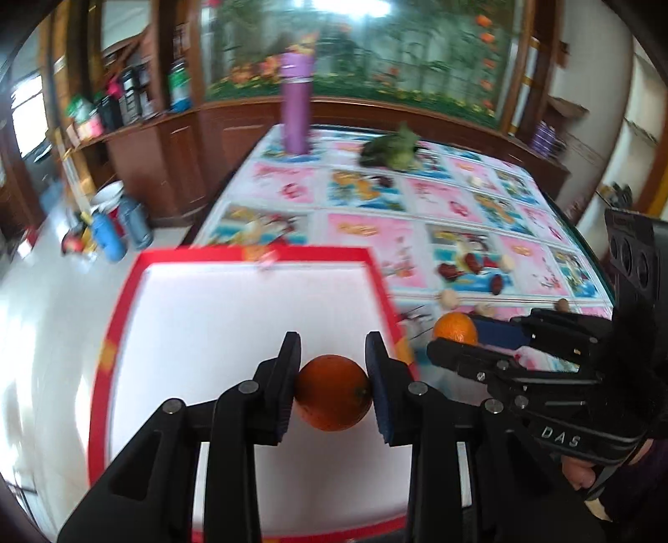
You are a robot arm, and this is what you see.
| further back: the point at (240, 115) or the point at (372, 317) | point at (240, 115) |
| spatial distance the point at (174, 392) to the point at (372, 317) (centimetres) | 20 |
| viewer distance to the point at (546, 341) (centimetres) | 12 |
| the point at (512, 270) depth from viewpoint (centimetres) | 32 |
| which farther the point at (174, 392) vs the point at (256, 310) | point at (256, 310) |
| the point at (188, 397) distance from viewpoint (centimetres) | 17 |
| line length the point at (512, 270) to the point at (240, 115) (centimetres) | 136 |
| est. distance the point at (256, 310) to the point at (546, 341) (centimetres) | 24 |
